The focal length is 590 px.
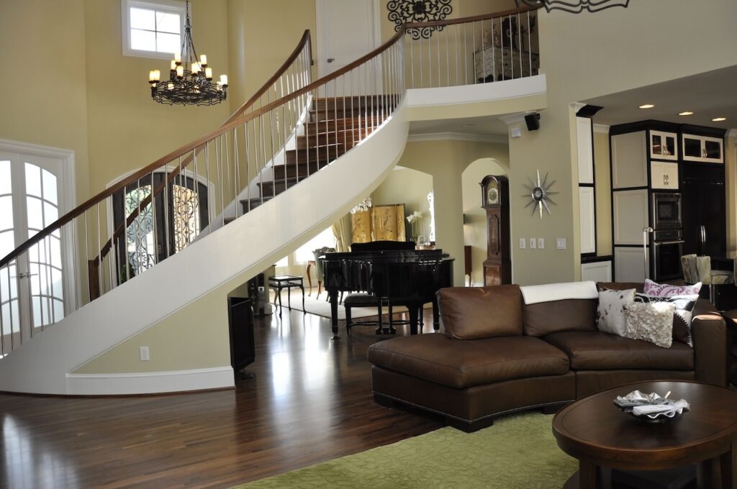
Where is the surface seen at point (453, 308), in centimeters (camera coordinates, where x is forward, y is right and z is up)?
(447, 65, -49)

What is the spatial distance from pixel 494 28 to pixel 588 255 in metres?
3.88

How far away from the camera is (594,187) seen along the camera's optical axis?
6.79 meters

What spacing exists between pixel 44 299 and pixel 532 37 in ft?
25.2

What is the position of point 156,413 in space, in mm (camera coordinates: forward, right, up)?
(4484, -1614, -1291)

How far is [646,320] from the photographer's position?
4.25 metres

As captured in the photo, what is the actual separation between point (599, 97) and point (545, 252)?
182 centimetres

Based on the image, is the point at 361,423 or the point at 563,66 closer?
the point at 361,423

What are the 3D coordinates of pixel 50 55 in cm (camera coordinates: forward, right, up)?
(696, -376, 223)

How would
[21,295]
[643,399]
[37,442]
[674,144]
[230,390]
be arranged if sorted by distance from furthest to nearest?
[674,144] > [21,295] > [230,390] > [37,442] > [643,399]

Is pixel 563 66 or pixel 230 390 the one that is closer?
pixel 230 390

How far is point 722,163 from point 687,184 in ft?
3.16

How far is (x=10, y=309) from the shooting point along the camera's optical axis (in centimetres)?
555

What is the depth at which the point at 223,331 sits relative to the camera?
16.7 feet

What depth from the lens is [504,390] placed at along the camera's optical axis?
3965 millimetres

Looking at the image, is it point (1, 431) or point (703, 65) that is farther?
point (703, 65)

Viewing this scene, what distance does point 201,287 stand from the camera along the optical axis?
16.5ft

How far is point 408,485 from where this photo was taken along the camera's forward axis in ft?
10.2

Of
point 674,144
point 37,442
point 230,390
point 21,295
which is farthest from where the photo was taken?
point 674,144

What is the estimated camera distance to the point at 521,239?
714cm

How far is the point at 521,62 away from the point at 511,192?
1.58 metres

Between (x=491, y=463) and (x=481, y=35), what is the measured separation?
6820 millimetres

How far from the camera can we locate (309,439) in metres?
3.81
